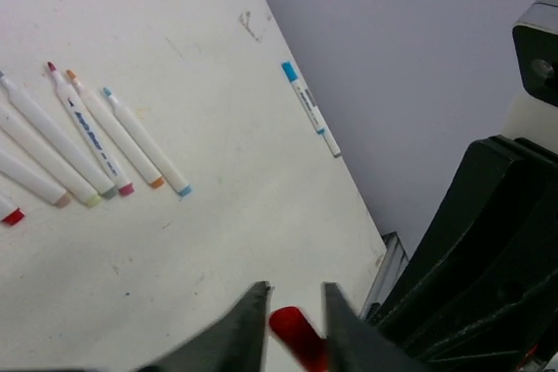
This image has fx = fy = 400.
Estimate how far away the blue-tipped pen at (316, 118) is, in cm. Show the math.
Real size: about 16.8 cm
Endpoints: (286, 61), (336, 156)
Size in pixels = sqrt((336 - 286)^2 + (156 - 61)^2) = 107 px
Depth = focal length * real size / size in pixels = 400 * 16.8 / 107 = 62.8 cm
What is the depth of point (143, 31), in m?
0.391
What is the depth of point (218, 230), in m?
0.404
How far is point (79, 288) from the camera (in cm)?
27.8
